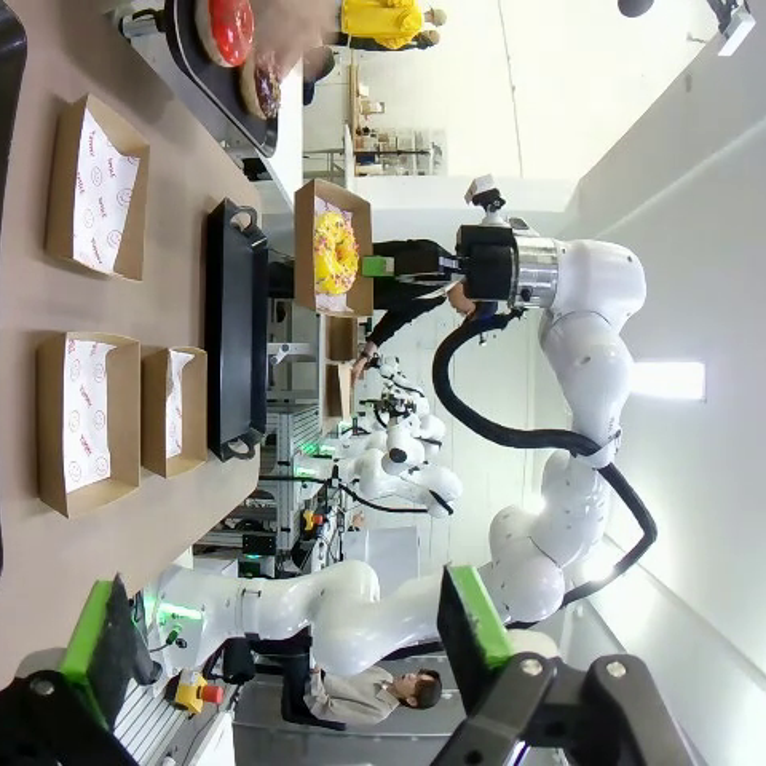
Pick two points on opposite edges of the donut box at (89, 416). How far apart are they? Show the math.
Real size ~ 15.5 cm
Opposite edges: (89, 332), (89, 511)
Size in pixels = 511 - 332 = 179 px
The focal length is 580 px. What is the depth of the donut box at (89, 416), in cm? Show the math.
Distance from the camera = focal length * real size / size in pixels = 580 * 15.5 / 179 = 50.2 cm
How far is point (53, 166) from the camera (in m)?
0.43
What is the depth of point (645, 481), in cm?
281.1
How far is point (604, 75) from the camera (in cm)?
373.1
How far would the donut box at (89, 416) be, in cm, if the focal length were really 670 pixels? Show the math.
Distance from the camera = focal length * real size / size in pixels = 670 * 15.5 / 179 = 58.0 cm
